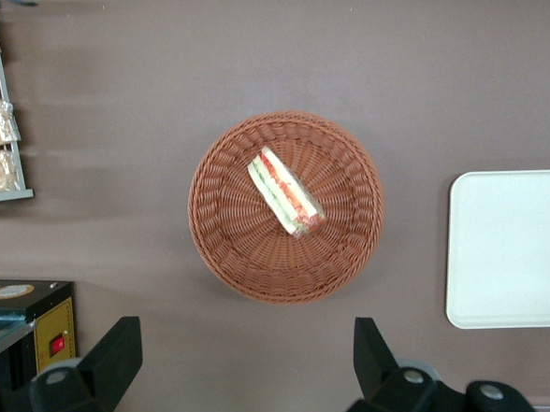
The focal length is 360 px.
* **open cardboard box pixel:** not in view
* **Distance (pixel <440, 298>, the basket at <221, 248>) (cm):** 37.9
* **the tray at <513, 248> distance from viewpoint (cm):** 59.6
